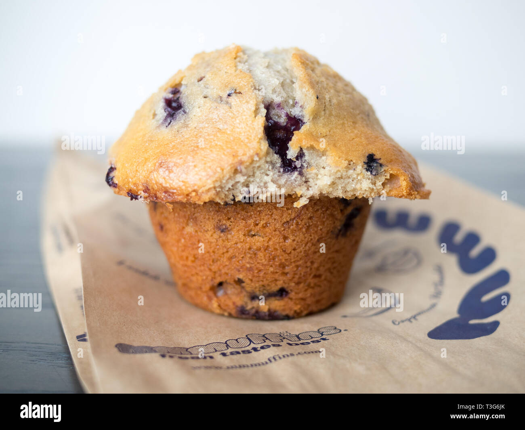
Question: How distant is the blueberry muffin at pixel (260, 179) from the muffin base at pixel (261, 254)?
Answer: The distance separating the muffin base at pixel (261, 254) and the blueberry muffin at pixel (260, 179) is roughly 28 mm.

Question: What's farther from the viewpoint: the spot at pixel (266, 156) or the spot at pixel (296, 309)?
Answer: Comparing the spot at pixel (296, 309) and the spot at pixel (266, 156), the more distant object is the spot at pixel (296, 309).

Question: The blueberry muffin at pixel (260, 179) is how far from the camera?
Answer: The distance between the camera and the blueberry muffin at pixel (260, 179) comes out to 191 mm.

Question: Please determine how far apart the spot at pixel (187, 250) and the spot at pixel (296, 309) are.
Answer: distance from the spot at pixel (187, 250) to the spot at pixel (296, 309) is roughly 38 mm

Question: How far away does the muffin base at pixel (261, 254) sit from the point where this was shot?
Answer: From where the picture was taken, the muffin base at pixel (261, 254) is about 209 mm away.

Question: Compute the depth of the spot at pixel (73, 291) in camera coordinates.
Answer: The distance between the lens and the spot at pixel (73, 291) is 226 mm.

